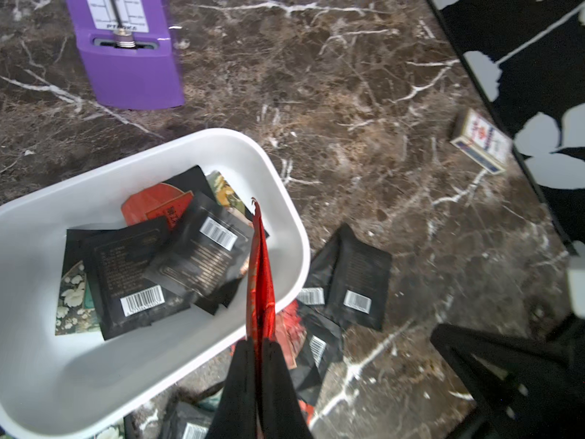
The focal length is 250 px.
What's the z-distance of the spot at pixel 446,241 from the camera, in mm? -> 370 millimetres
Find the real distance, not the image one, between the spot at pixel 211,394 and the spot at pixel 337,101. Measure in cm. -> 36.8 centimetres
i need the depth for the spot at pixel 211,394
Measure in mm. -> 236 millimetres
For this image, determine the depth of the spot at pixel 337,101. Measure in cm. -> 35.8 centimetres
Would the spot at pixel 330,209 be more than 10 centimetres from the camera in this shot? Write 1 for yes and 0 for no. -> 1
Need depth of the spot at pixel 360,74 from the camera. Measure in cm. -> 38.2 centimetres
